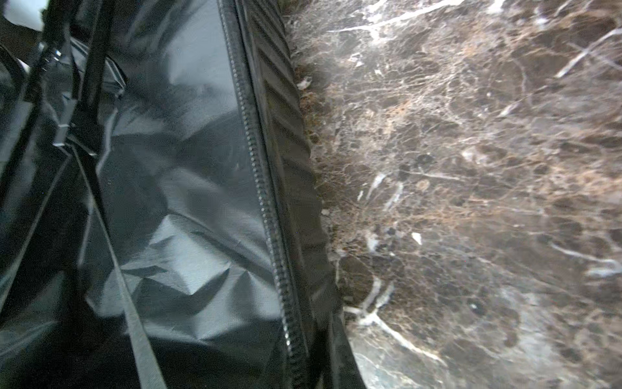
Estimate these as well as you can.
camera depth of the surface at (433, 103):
17.1 cm
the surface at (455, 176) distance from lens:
15.3 cm
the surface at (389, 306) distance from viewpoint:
14.8 cm
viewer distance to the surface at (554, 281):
12.1 cm
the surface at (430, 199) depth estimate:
15.5 cm
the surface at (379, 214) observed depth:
16.6 cm
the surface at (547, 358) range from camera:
11.5 cm
